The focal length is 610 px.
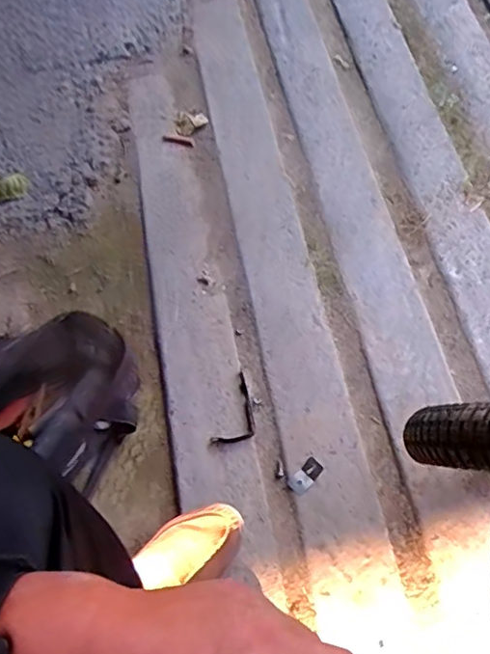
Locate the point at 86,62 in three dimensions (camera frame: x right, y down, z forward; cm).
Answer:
(-30.6, -51.2, 123.3)

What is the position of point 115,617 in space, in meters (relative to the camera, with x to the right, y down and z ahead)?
(-0.062, 0.139, 0.286)

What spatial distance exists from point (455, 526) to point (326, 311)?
366 millimetres

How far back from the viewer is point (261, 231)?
1.021 metres

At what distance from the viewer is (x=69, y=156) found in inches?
44.85

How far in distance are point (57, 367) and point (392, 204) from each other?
0.598m

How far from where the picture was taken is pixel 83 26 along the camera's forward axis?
4.049 feet

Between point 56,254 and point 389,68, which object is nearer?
point 56,254

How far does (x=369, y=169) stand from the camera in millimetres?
1066

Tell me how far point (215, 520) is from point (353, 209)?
0.564 meters

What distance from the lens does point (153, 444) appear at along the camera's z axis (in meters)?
0.868

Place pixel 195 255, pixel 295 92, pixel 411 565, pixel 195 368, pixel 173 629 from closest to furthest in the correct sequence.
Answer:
pixel 173 629 < pixel 411 565 < pixel 195 368 < pixel 195 255 < pixel 295 92

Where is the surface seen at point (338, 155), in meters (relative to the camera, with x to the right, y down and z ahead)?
(0.166, -0.302, 1.090)

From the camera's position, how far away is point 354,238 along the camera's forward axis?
0.995m

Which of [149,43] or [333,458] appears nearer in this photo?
[333,458]

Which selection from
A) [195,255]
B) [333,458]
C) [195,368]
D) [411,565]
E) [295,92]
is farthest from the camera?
[295,92]

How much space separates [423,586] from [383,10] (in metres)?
1.075

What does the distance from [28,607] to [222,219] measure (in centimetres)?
82.6

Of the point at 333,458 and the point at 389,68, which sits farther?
the point at 389,68

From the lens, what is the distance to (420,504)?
0.781 metres

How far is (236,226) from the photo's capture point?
102.7cm

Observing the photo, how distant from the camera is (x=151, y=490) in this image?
83.2 centimetres

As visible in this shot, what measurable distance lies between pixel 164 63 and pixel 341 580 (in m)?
0.995
